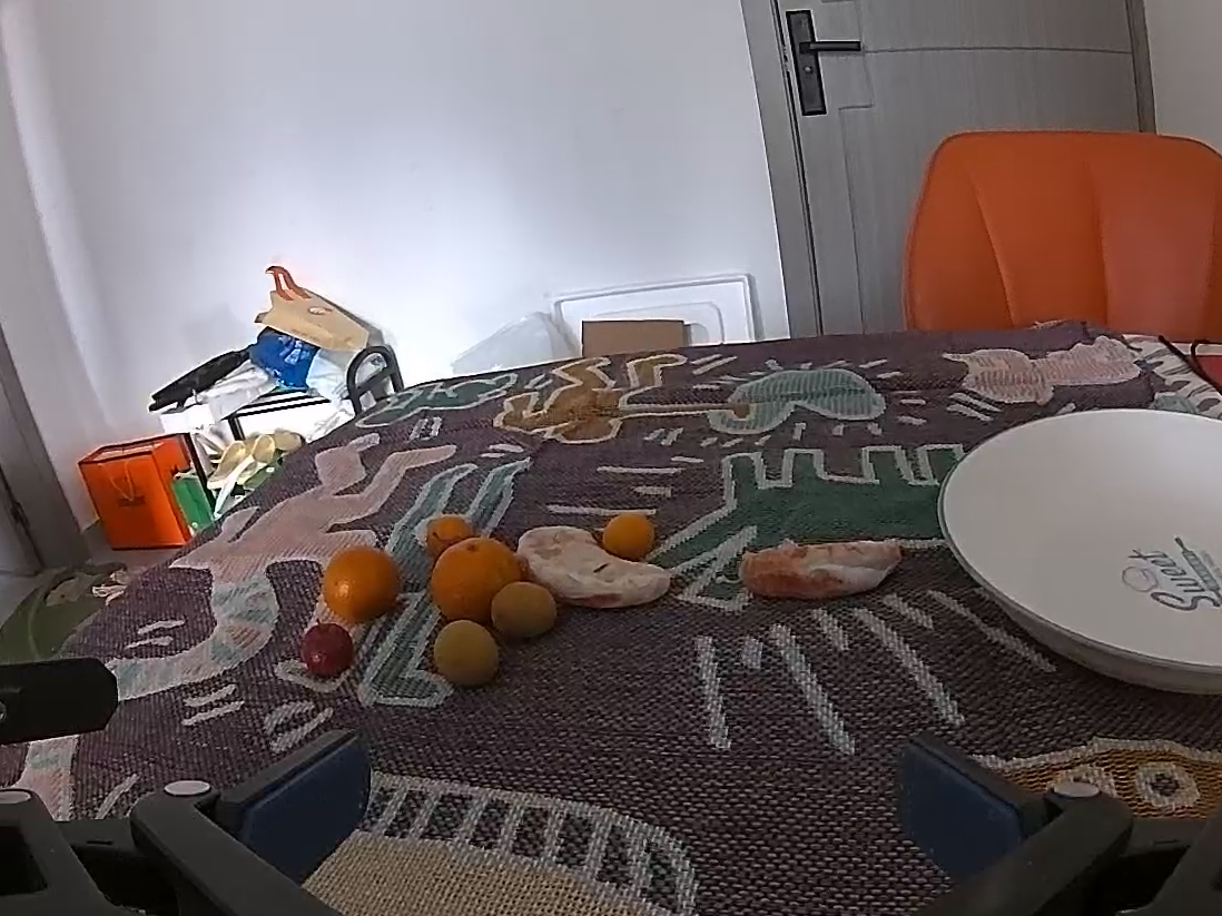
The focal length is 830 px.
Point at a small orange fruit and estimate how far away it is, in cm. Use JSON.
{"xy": [470, 570], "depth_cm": 36.8}
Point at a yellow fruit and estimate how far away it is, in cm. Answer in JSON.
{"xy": [464, 656], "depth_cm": 33.4}
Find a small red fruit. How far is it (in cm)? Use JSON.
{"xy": [327, 650], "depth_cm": 35.7}
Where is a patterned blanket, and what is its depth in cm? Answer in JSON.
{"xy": [668, 780], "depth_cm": 27.2}
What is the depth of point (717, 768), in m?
0.274
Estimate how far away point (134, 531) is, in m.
2.401
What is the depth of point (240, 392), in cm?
202.3
